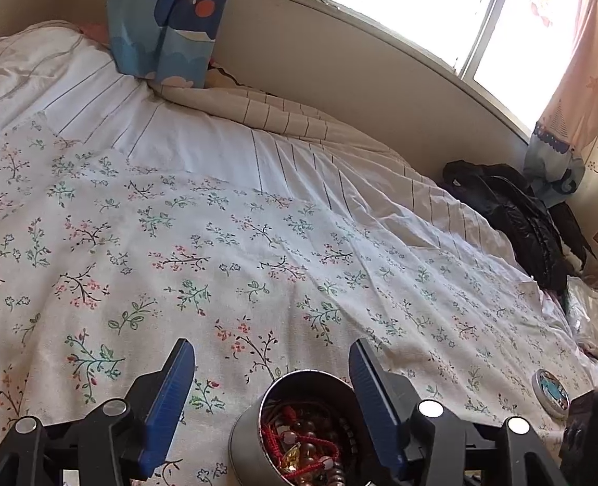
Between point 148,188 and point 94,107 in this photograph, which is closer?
point 148,188

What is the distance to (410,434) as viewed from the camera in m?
0.067

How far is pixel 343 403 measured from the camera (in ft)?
0.738

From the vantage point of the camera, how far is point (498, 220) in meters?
0.828

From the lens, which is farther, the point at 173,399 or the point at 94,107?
the point at 94,107

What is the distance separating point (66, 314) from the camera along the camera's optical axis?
0.188 meters

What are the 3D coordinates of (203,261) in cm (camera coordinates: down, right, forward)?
(1.8, -9.6, 31.3)

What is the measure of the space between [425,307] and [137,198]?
1.321 ft

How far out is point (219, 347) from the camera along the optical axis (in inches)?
9.64

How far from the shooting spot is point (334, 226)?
503 mm

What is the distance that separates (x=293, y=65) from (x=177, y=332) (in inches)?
36.74

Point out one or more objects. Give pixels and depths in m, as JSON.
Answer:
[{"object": "bed", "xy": [116, 248], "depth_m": 0.275}]

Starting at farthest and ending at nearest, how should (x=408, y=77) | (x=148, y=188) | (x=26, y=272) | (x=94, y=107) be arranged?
1. (x=408, y=77)
2. (x=94, y=107)
3. (x=148, y=188)
4. (x=26, y=272)

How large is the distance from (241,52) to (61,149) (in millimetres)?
682

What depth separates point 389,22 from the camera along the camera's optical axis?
98.9 centimetres

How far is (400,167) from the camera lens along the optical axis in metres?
0.839

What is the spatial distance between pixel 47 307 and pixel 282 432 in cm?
19.9

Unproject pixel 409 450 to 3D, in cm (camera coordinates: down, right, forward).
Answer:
(4.8, 2.8, 6.1)
